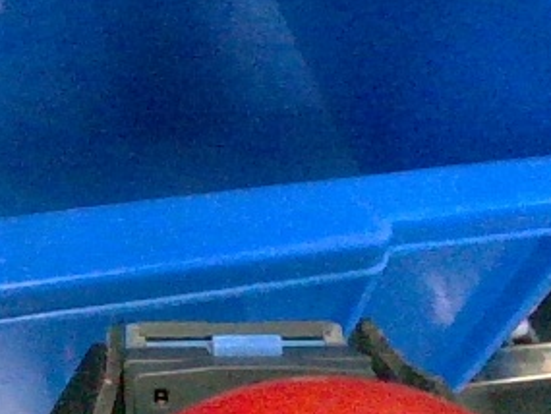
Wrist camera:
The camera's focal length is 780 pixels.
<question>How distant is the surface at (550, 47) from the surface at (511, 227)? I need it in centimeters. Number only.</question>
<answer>9.8</answer>
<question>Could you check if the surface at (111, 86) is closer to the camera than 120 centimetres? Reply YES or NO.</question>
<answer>YES</answer>
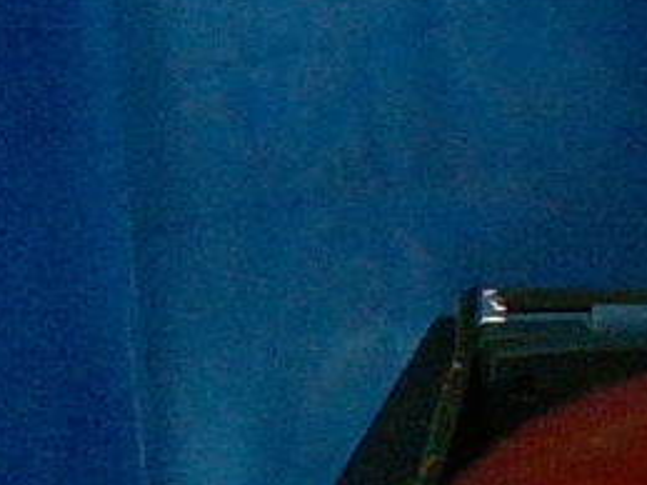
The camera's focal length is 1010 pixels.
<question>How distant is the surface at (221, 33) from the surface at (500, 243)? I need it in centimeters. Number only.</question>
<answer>6.9</answer>
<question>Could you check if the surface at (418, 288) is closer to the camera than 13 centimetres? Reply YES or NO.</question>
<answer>NO</answer>
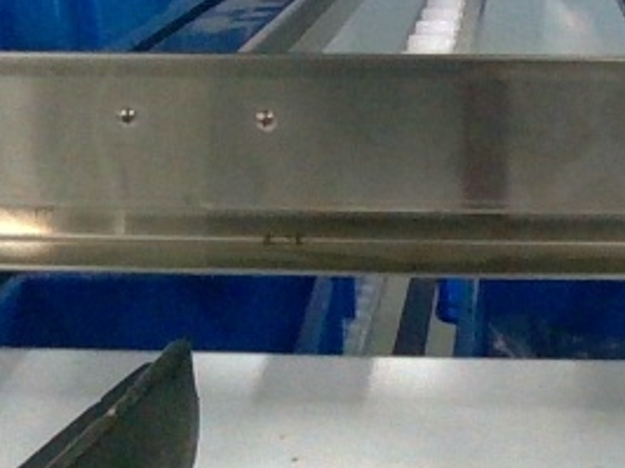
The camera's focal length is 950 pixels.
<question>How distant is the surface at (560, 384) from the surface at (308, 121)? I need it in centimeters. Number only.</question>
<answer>18.3</answer>
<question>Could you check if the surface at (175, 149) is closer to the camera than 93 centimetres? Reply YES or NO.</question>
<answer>YES</answer>
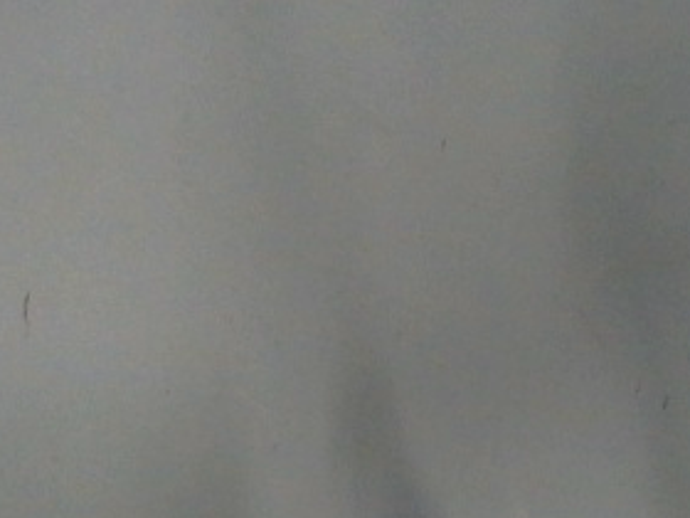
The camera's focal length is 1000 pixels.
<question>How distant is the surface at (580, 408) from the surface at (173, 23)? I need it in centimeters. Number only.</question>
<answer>7.6</answer>
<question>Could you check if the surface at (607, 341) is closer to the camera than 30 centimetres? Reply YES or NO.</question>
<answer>YES</answer>
